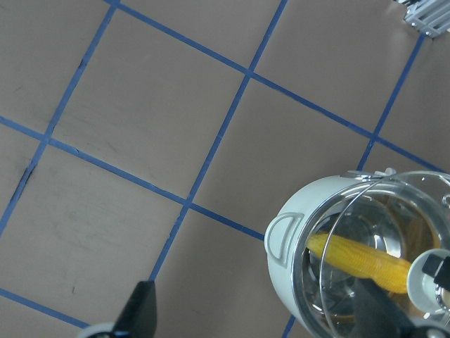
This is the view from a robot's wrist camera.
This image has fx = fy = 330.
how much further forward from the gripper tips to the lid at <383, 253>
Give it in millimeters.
Around 307 millimeters
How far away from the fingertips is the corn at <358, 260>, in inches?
Around 14.1 inches
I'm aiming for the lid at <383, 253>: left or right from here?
Right
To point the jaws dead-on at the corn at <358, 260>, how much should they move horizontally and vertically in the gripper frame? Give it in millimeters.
Right by 176 millimeters, then down by 103 millimeters
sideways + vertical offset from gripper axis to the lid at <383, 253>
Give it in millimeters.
Right by 217 millimeters, then down by 98 millimeters
